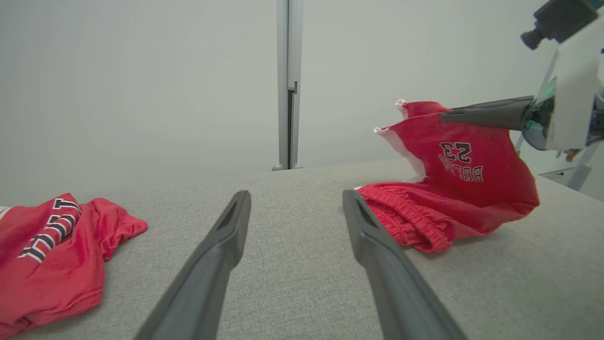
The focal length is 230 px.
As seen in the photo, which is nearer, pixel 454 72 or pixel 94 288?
pixel 94 288

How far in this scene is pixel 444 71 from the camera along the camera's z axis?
30.52 inches

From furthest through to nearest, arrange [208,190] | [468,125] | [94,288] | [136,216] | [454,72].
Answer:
[454,72] → [208,190] → [136,216] → [468,125] → [94,288]

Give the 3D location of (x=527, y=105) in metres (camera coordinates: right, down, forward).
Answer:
(0.208, -0.069, 0.202)

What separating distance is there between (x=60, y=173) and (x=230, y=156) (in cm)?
46.8

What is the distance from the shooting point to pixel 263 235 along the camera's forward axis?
27.9 cm

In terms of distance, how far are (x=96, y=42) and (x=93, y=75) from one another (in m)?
0.08

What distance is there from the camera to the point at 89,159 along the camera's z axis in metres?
0.62

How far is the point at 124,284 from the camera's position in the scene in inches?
8.40

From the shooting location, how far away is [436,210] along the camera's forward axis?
0.869 ft

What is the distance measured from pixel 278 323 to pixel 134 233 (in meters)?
0.20

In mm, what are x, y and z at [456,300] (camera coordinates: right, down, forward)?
(146, 113, 213)

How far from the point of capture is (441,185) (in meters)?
0.31

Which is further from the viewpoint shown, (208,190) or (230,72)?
(230,72)

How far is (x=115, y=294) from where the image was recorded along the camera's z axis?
205 millimetres

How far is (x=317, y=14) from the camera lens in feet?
1.98

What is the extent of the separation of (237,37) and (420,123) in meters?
0.53

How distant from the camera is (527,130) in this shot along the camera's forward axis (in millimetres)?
208

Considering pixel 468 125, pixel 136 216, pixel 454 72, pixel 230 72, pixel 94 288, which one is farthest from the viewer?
pixel 454 72

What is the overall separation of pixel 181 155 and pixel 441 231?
0.69m

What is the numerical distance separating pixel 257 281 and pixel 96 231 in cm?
18.9

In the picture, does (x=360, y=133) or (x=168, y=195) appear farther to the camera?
(x=360, y=133)

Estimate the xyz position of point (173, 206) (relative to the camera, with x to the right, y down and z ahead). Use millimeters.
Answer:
(-186, 38, 335)
